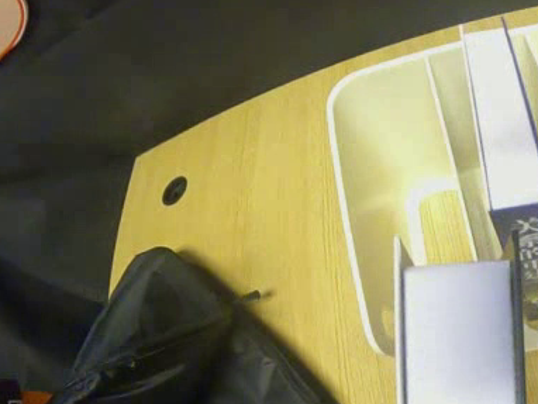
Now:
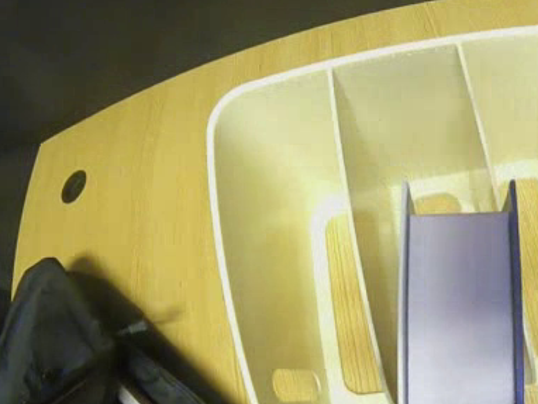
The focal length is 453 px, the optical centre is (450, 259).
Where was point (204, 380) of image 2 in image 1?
[294, 352]
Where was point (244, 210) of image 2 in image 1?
[356, 178]
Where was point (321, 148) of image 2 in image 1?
[419, 130]
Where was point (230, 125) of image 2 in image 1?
[344, 106]
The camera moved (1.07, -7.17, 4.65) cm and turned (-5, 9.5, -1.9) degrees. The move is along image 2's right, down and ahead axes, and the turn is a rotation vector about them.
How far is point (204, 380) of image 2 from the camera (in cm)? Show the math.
Match in image 1: (294, 352)
Lens distortion: too large to triangulate
Depth by eye ≈ 37.6 cm
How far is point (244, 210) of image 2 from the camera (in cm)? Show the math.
Match in image 1: (356, 178)
Lens distortion: too large to triangulate
Depth by eye ≈ 29.2 cm
